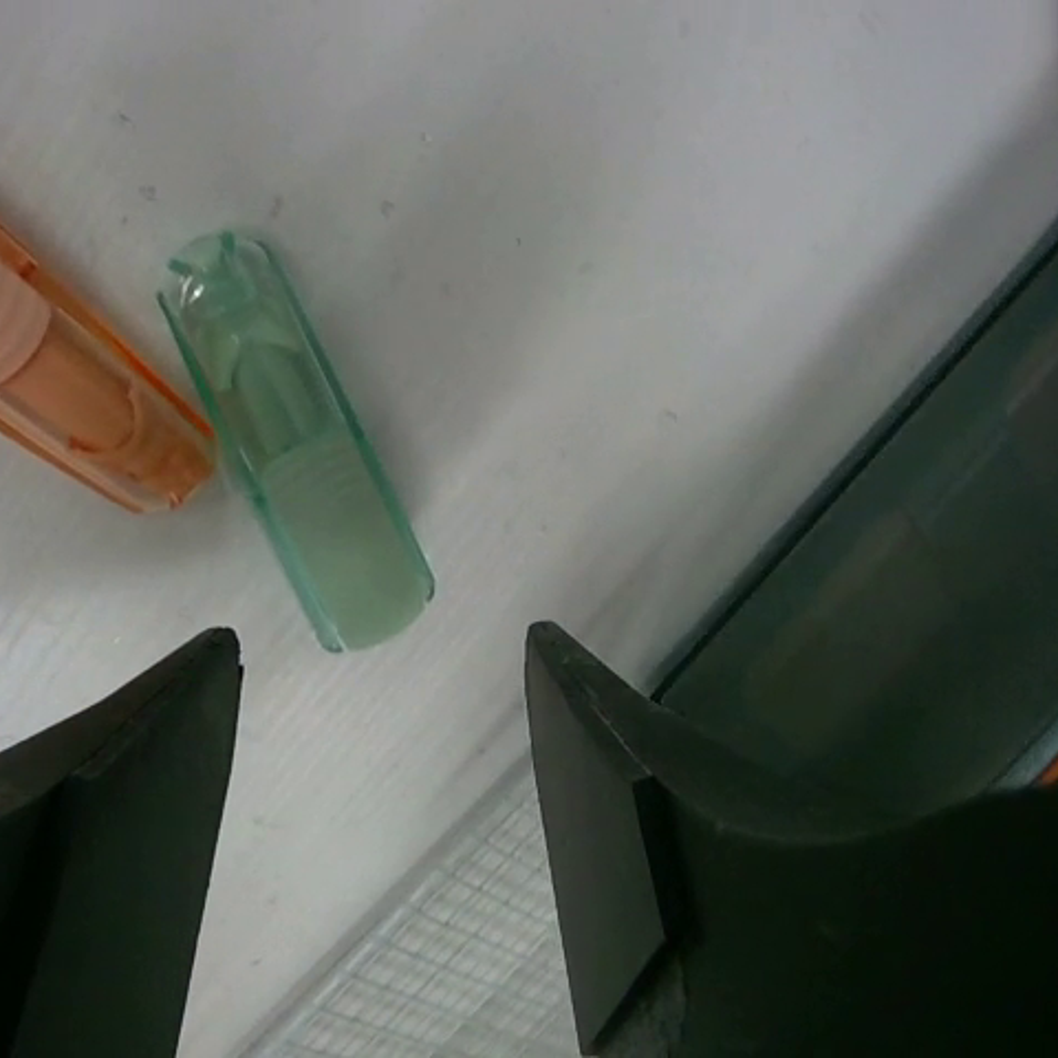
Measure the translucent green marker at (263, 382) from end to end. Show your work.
Physical span ≈ 8.4 cm
Edge pixels: (194, 241), (388, 635)
Apparent span = √((388 − 194)² + (635 − 241)²) = 439 px
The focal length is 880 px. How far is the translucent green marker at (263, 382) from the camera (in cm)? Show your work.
Distance = focal length × physical span ÷ apparent span = 880 × 8.4 ÷ 439 = 16.8 cm
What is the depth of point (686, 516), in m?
0.218
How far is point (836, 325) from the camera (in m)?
0.210
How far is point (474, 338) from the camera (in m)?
0.172
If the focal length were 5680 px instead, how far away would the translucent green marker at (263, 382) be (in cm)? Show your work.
Distance = focal length × physical span ÷ apparent span = 5680 × 8.4 ÷ 439 = 108.7 cm
